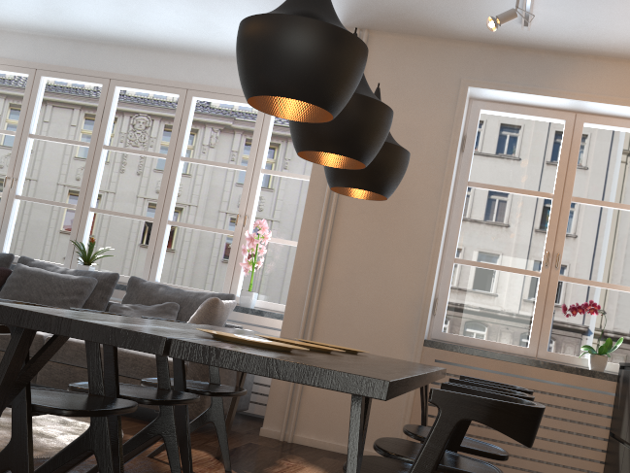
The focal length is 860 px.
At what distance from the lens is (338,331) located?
18.3 ft

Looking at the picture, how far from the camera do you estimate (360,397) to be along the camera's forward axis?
81.6 inches

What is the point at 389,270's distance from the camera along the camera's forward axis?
18.3 feet

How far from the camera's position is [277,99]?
2.84m

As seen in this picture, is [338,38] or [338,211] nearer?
[338,38]

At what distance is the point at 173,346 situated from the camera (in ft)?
6.77

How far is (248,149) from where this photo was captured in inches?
2502

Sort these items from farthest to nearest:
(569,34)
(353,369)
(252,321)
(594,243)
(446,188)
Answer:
(594,243), (252,321), (446,188), (569,34), (353,369)

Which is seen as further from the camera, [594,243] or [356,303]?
[594,243]

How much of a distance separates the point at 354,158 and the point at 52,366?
2958 mm

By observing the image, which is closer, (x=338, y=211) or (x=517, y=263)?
(x=338, y=211)

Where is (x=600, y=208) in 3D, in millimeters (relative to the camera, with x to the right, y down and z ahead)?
(18138, -1785, 54206)

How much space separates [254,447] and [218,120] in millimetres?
60602

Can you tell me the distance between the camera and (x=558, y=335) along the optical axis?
53507 mm

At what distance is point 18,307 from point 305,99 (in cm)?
99

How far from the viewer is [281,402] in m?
5.60

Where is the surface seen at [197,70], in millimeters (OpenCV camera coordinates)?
(-962, -1360, 7088)

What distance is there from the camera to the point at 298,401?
555 cm

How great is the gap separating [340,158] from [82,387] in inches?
52.7

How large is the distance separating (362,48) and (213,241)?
60944 millimetres

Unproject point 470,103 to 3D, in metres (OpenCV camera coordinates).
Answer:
(1.06, -0.91, 5.87)

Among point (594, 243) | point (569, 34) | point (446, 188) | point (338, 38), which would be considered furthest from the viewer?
point (594, 243)

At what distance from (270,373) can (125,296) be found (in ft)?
14.5
